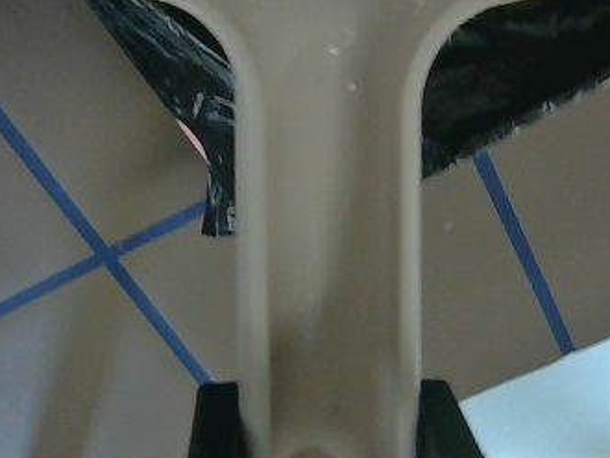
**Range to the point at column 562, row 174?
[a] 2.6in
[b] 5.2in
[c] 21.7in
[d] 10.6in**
c

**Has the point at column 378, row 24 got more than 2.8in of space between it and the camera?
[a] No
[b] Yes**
b

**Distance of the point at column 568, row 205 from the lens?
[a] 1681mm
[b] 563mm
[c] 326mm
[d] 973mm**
b

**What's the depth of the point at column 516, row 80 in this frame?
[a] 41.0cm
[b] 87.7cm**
a

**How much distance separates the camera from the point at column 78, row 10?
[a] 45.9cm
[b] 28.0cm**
a

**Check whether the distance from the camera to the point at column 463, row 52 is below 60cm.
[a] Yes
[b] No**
a

